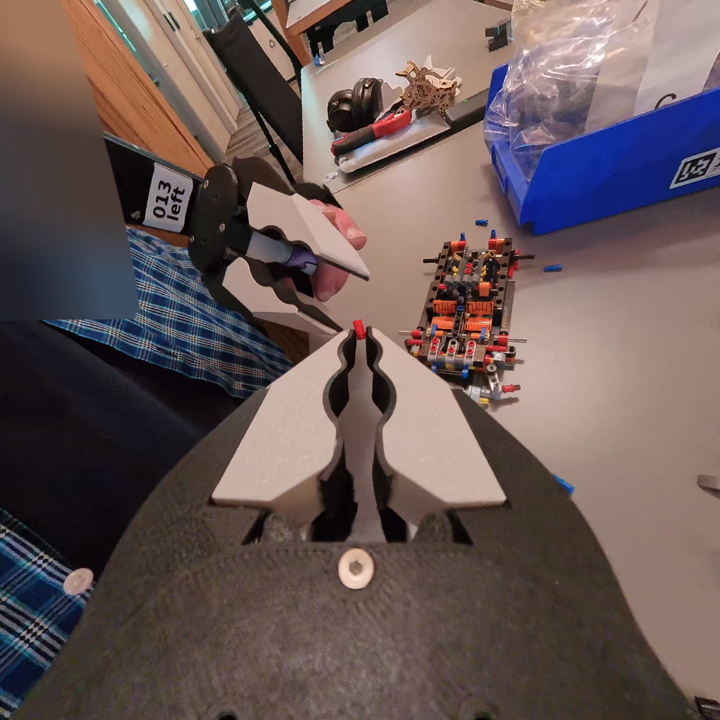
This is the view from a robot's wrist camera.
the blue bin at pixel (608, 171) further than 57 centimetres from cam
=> No
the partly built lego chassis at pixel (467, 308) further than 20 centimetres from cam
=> Yes
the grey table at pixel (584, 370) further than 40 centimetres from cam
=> No
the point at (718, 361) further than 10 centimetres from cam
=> Yes
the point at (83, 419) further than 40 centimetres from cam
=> No
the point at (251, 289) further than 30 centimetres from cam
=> No
